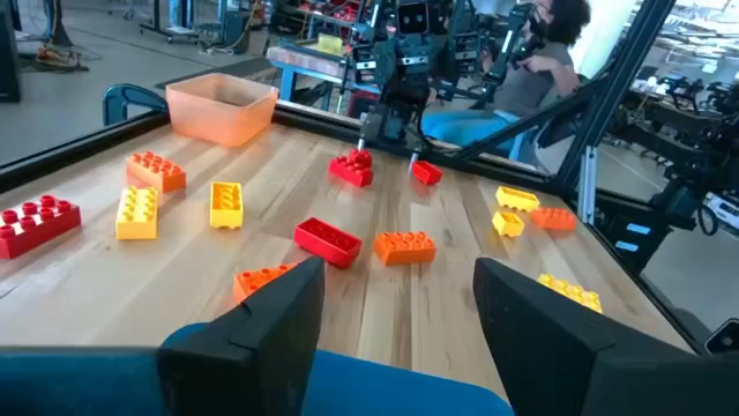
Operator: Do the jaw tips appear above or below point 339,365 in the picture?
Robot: In the picture, the jaw tips are above point 339,365.
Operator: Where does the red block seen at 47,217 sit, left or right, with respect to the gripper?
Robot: Going by the photo, left.
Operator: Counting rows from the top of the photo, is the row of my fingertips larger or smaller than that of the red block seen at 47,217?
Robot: The row number is larger for the fingertips.
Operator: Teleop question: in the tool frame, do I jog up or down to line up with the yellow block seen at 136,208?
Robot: Go down.
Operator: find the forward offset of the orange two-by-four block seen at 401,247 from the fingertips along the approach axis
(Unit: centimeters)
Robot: Still 27.0cm.
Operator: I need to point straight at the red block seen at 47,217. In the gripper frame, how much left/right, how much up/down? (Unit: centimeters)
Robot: Shift 28.6cm left and 5.7cm down.
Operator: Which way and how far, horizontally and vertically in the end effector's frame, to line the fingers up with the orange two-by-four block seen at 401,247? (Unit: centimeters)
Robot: It's 2.1cm right and 11.9cm down.
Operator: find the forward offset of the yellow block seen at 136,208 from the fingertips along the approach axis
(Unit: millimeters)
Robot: Something like 233mm.
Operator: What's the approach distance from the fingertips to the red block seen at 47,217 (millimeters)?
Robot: Something like 196mm.
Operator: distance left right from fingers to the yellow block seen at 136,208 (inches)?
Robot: 9.2in left or so.
